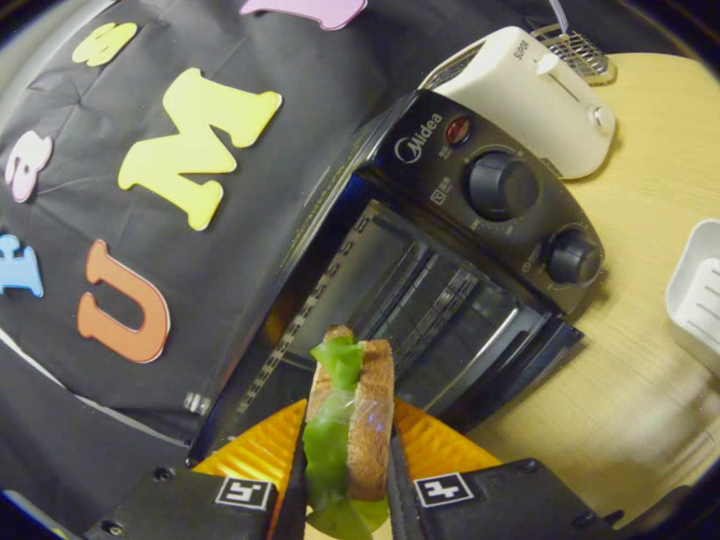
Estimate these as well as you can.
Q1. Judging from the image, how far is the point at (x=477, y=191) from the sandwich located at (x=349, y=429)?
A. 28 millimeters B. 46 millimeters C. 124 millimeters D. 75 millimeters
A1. C

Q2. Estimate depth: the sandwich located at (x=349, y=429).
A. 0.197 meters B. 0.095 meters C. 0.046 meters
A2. B

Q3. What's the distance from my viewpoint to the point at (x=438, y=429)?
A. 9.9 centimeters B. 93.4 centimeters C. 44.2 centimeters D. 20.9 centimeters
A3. A

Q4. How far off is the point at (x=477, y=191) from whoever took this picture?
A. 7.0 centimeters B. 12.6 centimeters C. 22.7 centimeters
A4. B

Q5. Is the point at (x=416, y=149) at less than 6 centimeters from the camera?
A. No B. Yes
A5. A

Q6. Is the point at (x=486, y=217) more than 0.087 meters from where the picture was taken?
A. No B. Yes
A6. B

